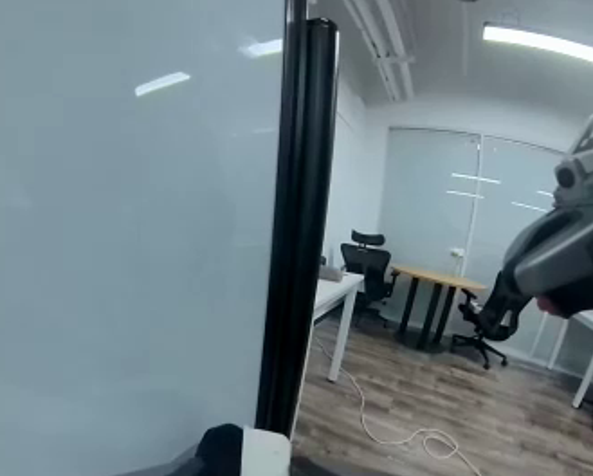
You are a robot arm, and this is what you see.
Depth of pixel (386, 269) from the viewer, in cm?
308.6
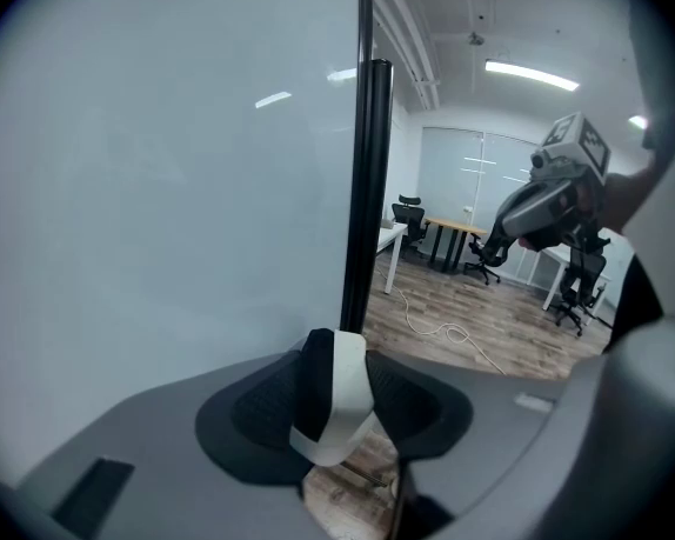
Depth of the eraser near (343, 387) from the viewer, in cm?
8.7
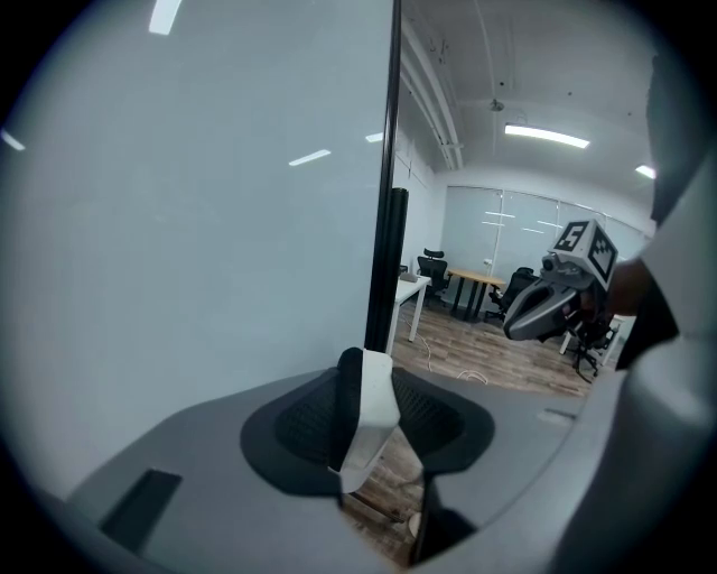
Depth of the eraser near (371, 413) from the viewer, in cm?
8.1
